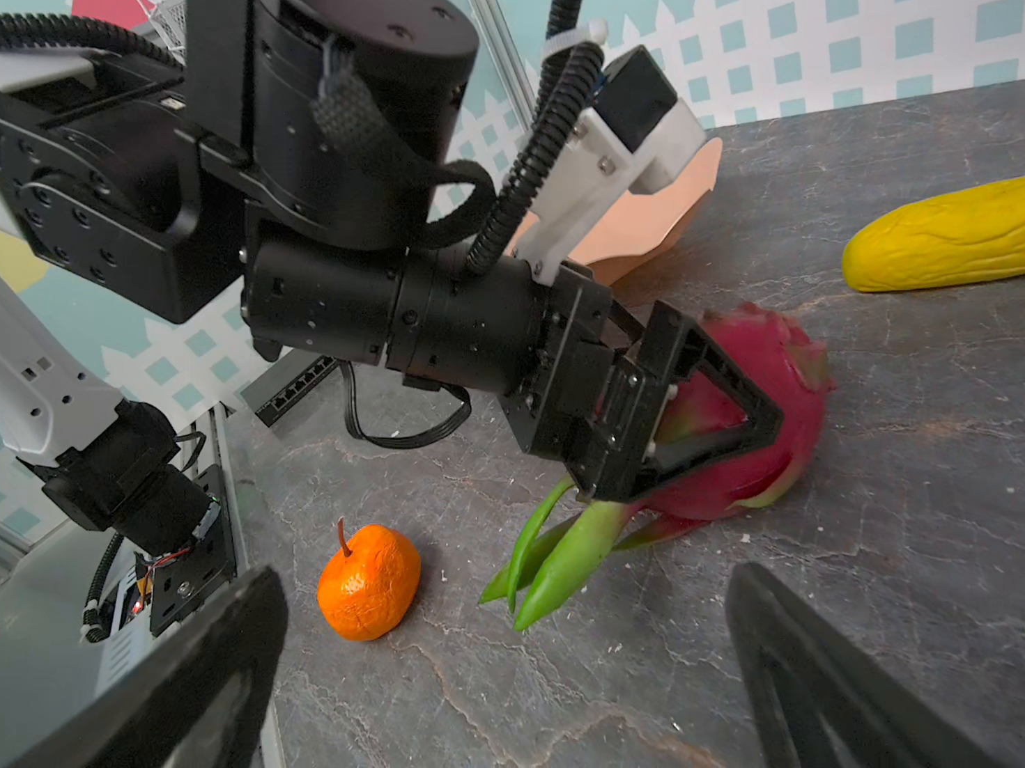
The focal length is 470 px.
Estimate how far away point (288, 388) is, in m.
0.58
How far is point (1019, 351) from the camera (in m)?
0.23
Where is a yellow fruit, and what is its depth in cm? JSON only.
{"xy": [1003, 230], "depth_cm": 24.5}
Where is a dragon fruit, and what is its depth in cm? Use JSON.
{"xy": [557, 557], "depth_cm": 18.7}
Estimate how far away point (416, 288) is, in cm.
16.3
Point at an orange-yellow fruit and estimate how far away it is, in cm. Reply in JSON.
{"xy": [371, 574], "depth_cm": 26.7}
